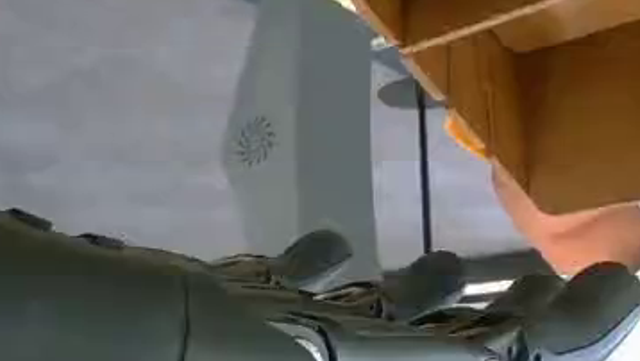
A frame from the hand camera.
> Distance from the point at (340, 154) to the point at (503, 122)?
A: 1.11 meters
B: 1.76 meters
A
> Please identify which of the point at (447, 158) and the point at (320, 29) is nearest the camera.
A: the point at (447, 158)
B: the point at (320, 29)
B
> What's the z-distance of the point at (118, 170) from the camera?
A: 1.59 meters
B: 7.12 meters
C: 3.37 meters
C
> Compared with the point at (15, 50), is the point at (340, 154) farther from the camera?
A: Yes
B: No
B
